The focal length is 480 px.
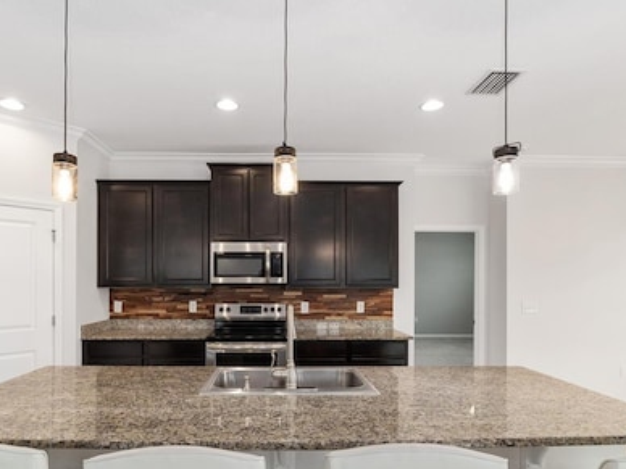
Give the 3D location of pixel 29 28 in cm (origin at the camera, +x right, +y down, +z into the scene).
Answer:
(-140, -101, 240)

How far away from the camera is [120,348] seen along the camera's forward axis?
4029 mm

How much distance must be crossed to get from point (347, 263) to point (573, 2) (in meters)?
2.72

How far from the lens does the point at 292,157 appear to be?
202cm

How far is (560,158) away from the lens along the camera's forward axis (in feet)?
17.1

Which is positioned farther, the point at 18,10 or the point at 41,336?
the point at 41,336

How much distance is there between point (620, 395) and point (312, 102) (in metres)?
4.43

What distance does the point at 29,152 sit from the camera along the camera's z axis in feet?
12.0

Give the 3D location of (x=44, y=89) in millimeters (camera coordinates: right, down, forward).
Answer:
(-1748, -932, 3138)

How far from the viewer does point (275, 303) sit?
470 cm

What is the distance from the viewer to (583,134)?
4397 millimetres

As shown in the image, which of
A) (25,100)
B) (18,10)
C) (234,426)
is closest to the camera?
(234,426)

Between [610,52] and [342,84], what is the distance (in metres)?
1.45

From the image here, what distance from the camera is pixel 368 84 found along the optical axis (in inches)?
125

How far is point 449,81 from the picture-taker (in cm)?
315

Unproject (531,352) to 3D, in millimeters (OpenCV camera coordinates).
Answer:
(2252, 1237, 5082)

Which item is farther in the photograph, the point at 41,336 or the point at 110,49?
the point at 41,336

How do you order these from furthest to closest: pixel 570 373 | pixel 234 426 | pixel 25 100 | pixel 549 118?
pixel 570 373 > pixel 549 118 > pixel 25 100 > pixel 234 426

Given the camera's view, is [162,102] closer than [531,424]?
No

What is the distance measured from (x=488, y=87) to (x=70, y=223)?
128 inches

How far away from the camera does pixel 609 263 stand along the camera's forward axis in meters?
5.23

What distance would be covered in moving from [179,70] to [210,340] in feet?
7.30

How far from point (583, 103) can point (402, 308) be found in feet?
7.52
